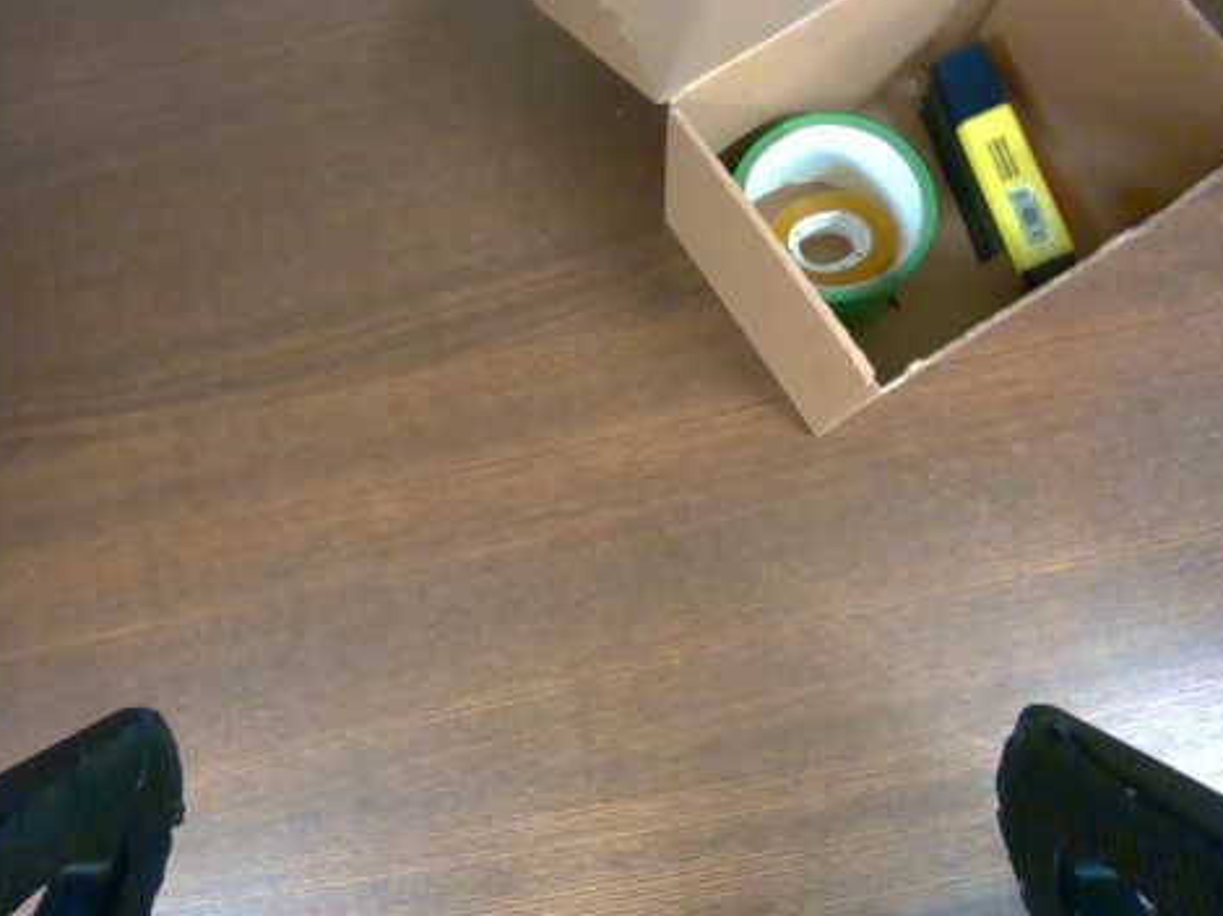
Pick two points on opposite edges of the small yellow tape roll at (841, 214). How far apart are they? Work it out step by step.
Physical span ≈ 4.8 cm
Edges: (823, 191), (854, 285)
Apparent span = √((854 - 823)² + (285 - 191)²) = 99 px
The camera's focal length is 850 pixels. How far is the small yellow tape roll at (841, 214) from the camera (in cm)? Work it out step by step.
Distance = focal length · physical span / apparent span = 850 · 4.8 / 99 = 41.2 cm
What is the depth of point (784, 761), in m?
0.378
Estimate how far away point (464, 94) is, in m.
0.450
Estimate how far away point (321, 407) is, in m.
0.423
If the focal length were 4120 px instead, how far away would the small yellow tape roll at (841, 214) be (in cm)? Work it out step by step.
Distance = focal length · physical span / apparent span = 4120 · 4.8 / 99 = 199.8 cm
